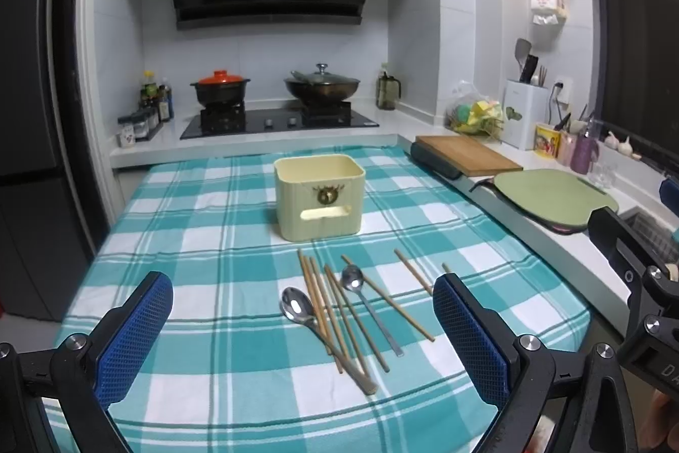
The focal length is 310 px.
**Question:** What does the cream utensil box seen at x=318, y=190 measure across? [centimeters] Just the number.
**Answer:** 16.0

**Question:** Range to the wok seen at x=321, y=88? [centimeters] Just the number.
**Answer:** 115.8

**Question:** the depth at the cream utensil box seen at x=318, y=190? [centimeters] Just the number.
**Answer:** 55.0

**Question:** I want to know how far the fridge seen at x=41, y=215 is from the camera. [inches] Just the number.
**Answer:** 34.6

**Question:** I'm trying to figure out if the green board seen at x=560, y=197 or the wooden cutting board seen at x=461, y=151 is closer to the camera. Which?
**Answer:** green board

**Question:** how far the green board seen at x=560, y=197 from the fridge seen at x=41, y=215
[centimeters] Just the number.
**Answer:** 165.0

